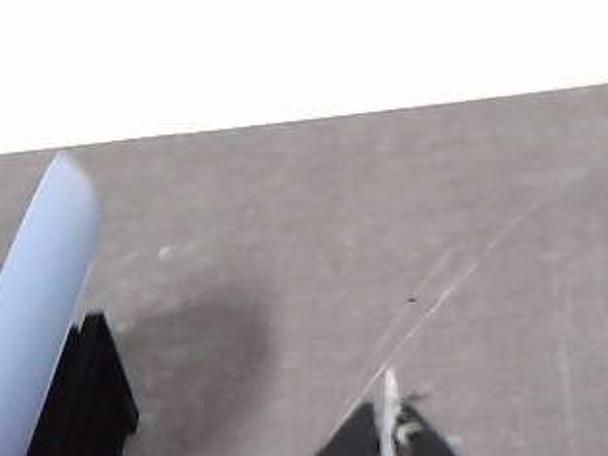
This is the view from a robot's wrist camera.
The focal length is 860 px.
Which one is closer up, the surface at column 131, row 212 or the surface at column 14, row 453?
=> It's the surface at column 14, row 453.
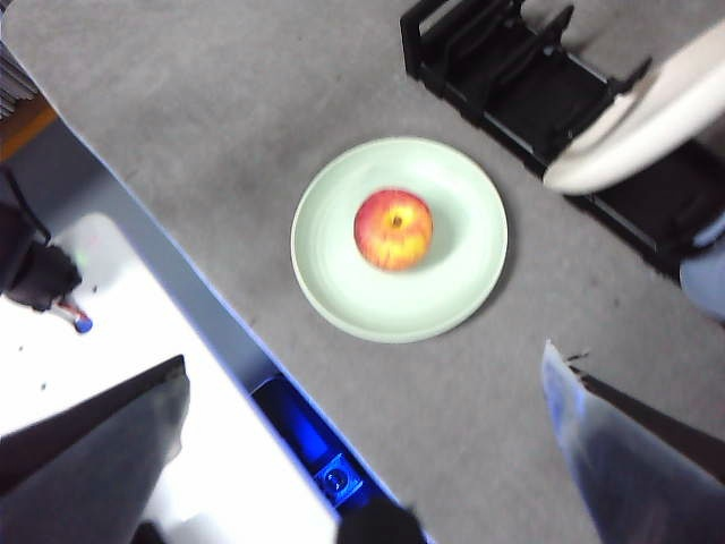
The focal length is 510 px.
Which one is closer up, the surface at column 560, row 187 or the surface at column 445, row 358?
=> It's the surface at column 560, row 187.
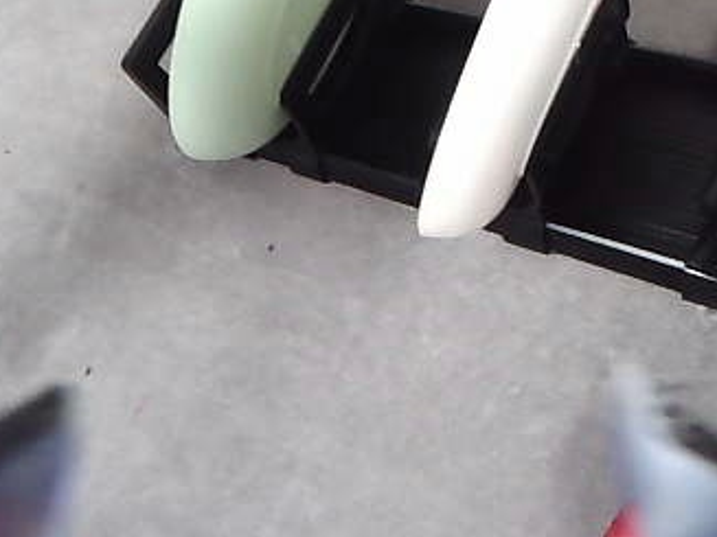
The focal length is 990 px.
Which one is closer up, the surface at column 404, row 347 or the surface at column 145, row 174?
=> It's the surface at column 404, row 347.
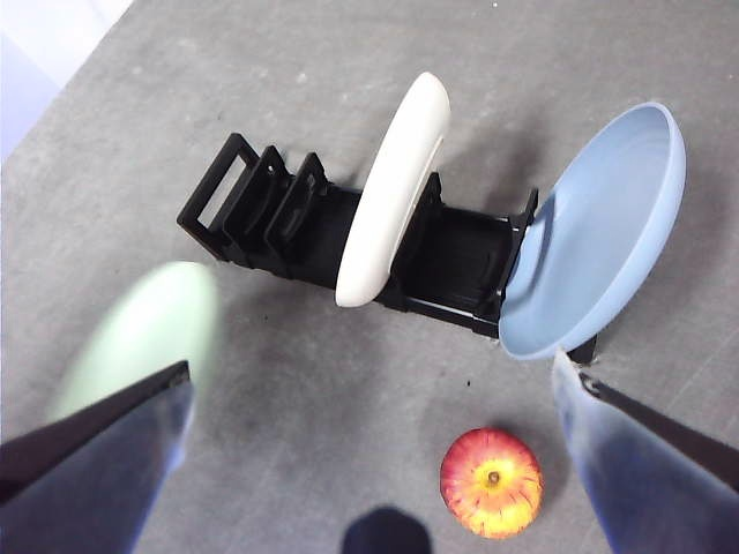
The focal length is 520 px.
Which one is closer up, the surface at column 644, row 479 or the surface at column 631, row 283?
=> It's the surface at column 644, row 479.
